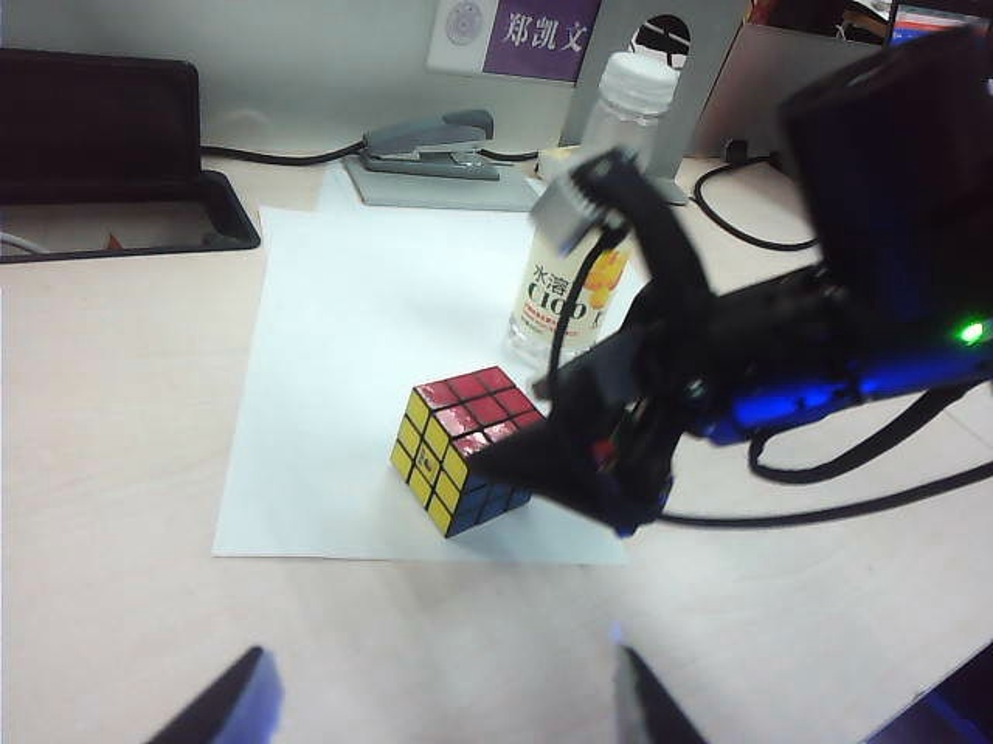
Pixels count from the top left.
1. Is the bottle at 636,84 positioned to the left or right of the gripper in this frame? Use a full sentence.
Compared with the jaws, the bottle at 636,84 is off to the right.
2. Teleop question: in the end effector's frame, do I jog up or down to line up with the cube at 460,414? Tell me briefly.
Move the gripper down.
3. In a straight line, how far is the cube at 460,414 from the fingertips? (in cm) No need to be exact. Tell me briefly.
The cube at 460,414 sits 26 cm from the gripper's fingertips.
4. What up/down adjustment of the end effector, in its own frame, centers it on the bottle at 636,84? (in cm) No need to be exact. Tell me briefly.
The gripper should go 3 cm up.
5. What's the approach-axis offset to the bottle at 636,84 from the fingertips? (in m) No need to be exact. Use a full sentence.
Projected onto the approach axis, the distance from the fingertips to the bottle at 636,84 comes to 0.35 m.
